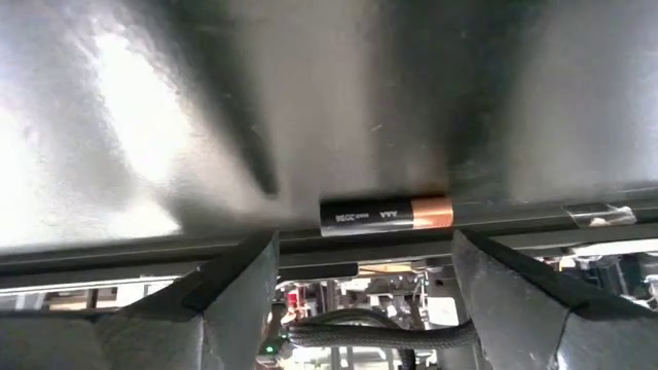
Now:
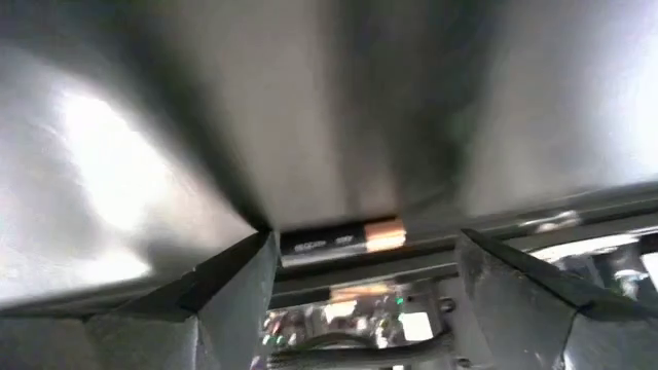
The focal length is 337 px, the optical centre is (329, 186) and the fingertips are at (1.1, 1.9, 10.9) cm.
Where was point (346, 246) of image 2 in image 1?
[390, 221]
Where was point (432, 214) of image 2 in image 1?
[481, 196]
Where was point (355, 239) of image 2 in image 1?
[400, 215]
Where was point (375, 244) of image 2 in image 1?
[422, 221]
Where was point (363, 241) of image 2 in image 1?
[409, 217]
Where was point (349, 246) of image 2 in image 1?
[393, 221]
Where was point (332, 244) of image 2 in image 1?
[375, 217]
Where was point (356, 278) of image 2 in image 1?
[387, 256]
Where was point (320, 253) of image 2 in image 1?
[361, 226]
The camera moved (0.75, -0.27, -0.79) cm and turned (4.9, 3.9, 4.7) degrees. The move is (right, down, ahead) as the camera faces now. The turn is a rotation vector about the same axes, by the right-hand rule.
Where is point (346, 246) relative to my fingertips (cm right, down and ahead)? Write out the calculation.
Match in image 1: (390, 221)
Lens distortion: small
Without the rotation = (390, 221) rotated by (-4.9, -3.9, -4.7) degrees = (371, 246)
Parallax in x = 371 − 346 = 25 px
Pixels from centre = 371 − 329 = 42 px
Depth = (focal length × move right − pixels from centre × move ahead) / parallax = (337 × 0.75 − 42 × (-0.79)) / 25 = (252.75 − (-33.18)) / 25 = 285.93 / 25 = 11.4 cm
Right of the camera = (x − centre x) × depth / focal length = (346 − 329) × 11.4 / 337 = 0.6 cm
Down from the camera = (y − centre y) × depth / focal length = (246 − 186) × 11.4 / 337 = 2.0 cm
Offset = (right, down, depth) − fingertips = (0.6, 2.0, 11.4) − (1.1, 1.9, 10.9) = (-0.5, 0.1, 0.5) cm
If I closed now, would that point be between the fingertips? yes
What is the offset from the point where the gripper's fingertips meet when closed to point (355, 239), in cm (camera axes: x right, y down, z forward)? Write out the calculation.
Match in image 1: (400, 215)
Lens distortion: small
Without the rotation = (400, 215) rotated by (-4.9, -3.9, -4.7) degrees = (380, 239)
Parallax in x = 380 − 355 = 25 px
Pixels from centre = 380 − 329 = 51 px
Depth = (focal length × move right − pixels from centre × move ahead) / parallax = (337 × 0.75 − 51 × (-0.79)) / 25 = (252.75 − (-40.29)) / 25 = 293.04 / 25 = 11.7 cm
Right of the camera = (x − centre x) × depth / focal length = (355 − 329) × 11.7 / 337 = 0.9 cm
Down from the camera = (y − centre y) × depth / focal length = (239 − 186) × 11.7 / 337 = 1.8 cm
Offset = (right, down, depth) − fingertips = (0.9, 1.8, 11.7) − (1.1, 1.9, 10.9) = (-0.2, -0.1, 0.8) cm
If I closed now, would that point be between the fingertips? maybe
